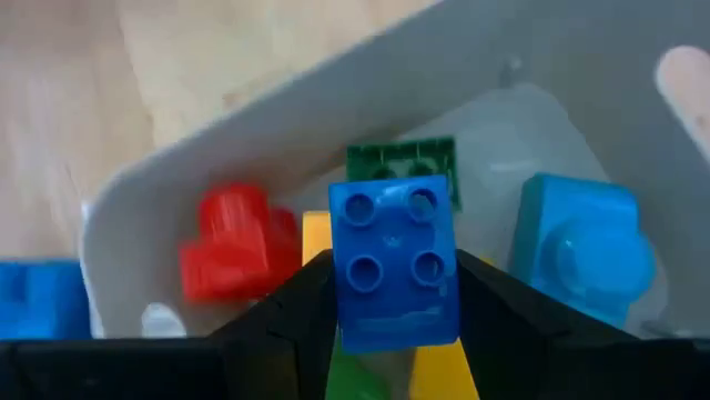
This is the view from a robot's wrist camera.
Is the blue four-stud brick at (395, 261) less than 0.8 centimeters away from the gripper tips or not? no
